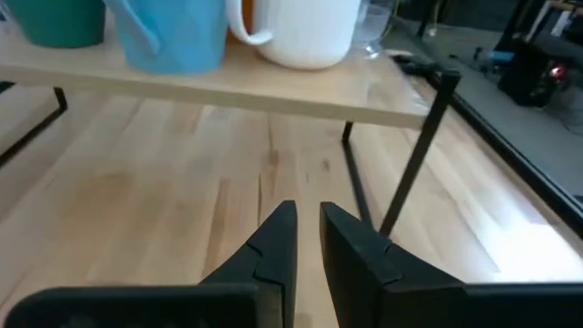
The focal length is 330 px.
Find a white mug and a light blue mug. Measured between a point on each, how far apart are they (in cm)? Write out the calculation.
White mug: pixel (305, 13), depth ≈ 23.2 cm
Light blue mug: pixel (168, 9), depth ≈ 19.8 cm
Gap in the image plane ≈ 8.5 cm
Depth gap = 23.2 − 19.8 = 3.4 cm
Total distance = √(gap in the image plane² + depth gap²) = √(8.5² + 3.4²) = 9.2 cm
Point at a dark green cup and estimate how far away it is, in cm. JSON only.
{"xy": [56, 4], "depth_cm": 22.4}
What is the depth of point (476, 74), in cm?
374.2
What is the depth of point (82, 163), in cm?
35.8
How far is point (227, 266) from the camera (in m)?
0.06
